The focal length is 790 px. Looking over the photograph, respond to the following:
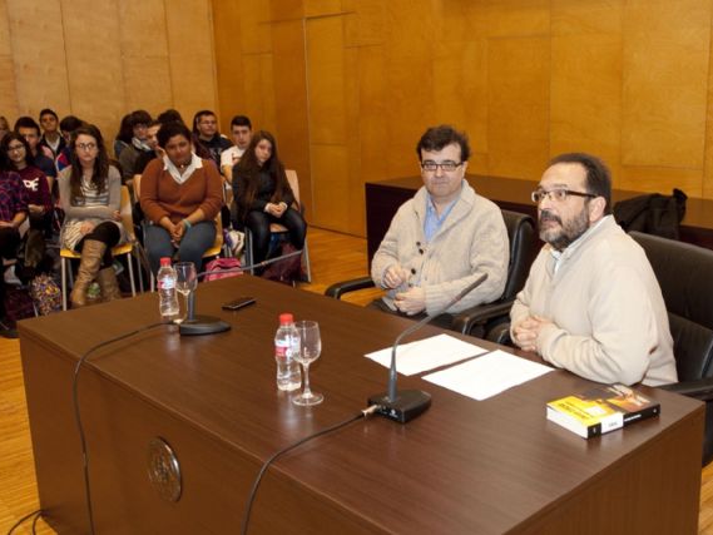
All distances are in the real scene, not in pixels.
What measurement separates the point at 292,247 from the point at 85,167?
1.61 m

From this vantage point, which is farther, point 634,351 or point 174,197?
point 174,197

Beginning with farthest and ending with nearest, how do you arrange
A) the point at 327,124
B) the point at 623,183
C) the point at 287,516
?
1. the point at 327,124
2. the point at 623,183
3. the point at 287,516

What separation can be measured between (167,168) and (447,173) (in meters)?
2.88

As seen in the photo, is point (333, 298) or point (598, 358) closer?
point (598, 358)

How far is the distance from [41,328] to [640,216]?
2969 millimetres

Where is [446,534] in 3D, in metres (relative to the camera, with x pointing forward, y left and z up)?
(1.39, -0.16, -0.47)

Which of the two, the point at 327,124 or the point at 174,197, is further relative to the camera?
the point at 327,124

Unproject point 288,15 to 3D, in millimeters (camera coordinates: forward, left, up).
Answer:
(8183, 707, 2629)

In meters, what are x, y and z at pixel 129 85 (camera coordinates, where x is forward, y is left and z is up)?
(8.84, 2.57, 2.06)

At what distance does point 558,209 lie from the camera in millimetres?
2376

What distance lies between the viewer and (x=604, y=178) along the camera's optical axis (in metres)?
2.38

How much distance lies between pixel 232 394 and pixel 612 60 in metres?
4.16

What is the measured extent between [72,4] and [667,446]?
820 centimetres

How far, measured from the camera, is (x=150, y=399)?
2079 millimetres

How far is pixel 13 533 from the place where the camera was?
9.42ft

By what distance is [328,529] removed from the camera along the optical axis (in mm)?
1539

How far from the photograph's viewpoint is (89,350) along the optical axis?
2472 mm

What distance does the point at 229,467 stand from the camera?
181 centimetres

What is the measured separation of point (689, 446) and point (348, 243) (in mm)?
5962

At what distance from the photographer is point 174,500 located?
2055mm

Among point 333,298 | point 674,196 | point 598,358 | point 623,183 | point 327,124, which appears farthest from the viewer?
point 327,124

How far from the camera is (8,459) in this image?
3.49 metres
